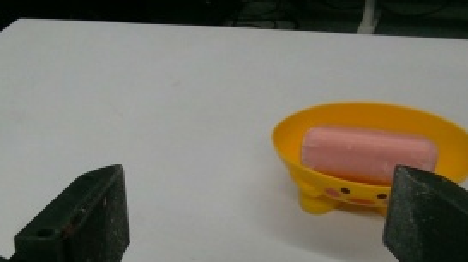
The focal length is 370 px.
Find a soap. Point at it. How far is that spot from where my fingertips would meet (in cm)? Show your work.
Where the fingertips would meet: pixel (254, 203), depth ≈ 11.2 cm
Soap: pixel (367, 151), depth ≈ 21.6 cm
Ahead = object depth - fingertip depth = 21.6 - 11.2 = 10.4 cm
Right of the fingertips ≈ 7.4 cm
Down from the fingertips ≈ -2.2 cm
Straight-line distance = √(ahead² + right² + down²) = √(10.4² + 7.4² + (-2.2)²) = 13.0 cm
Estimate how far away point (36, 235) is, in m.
0.067
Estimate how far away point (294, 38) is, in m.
0.441
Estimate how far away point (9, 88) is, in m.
0.477
